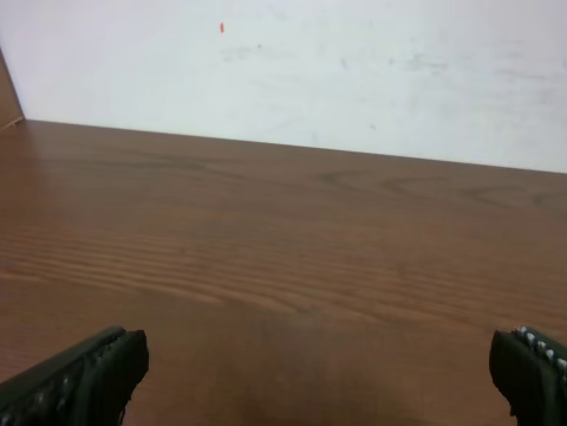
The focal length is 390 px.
[request] Of the white wall near 391,72 and the spot at 149,116, which lies nearer to the camera?
[reply] white wall near 391,72
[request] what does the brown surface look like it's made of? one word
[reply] Wood
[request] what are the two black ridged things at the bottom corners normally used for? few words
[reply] Gripping and holding objects
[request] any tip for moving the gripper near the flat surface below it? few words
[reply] Go slowly, avoid scraping it
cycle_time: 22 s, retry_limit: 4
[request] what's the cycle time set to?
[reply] The cycle time is 22 s.
